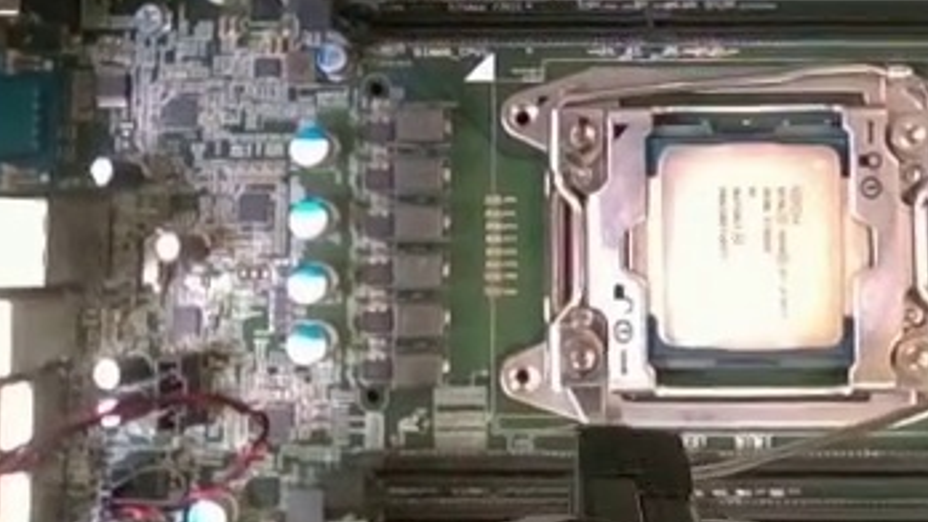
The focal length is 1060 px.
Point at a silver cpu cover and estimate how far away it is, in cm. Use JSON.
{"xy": [745, 219], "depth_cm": 21.6}
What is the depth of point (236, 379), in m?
0.224
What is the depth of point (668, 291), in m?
0.216
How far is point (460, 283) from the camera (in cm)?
22.4
